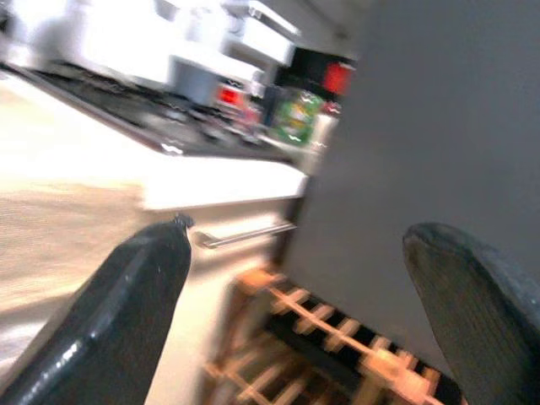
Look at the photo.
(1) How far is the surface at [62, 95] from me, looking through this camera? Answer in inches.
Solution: The surface at [62, 95] sits about 20.6 in away.
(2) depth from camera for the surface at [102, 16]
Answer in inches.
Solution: Somewhere near 21.9 in.
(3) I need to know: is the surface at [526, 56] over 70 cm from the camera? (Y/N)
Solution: N.
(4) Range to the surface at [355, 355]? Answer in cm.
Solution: Somewhere near 48.1 cm.
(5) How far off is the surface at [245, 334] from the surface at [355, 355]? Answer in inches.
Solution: About 7.3 in.
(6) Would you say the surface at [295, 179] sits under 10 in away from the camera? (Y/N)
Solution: N.
